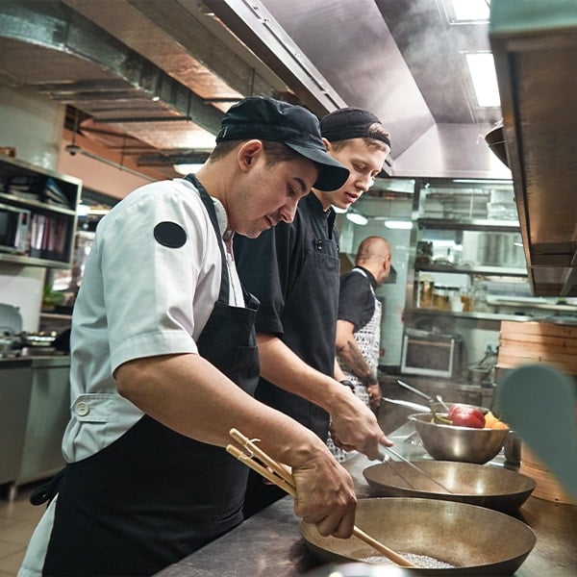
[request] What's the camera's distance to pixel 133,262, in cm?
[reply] Its depth is about 140.8 centimetres.
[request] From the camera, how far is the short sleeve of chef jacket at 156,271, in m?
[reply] It's roughly 1.394 metres from the lens.
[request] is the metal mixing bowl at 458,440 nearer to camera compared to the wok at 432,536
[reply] no
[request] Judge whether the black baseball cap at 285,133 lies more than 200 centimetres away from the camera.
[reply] no
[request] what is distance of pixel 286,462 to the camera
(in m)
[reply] About 1.428 metres from the camera.
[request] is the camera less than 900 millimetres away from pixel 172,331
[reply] no
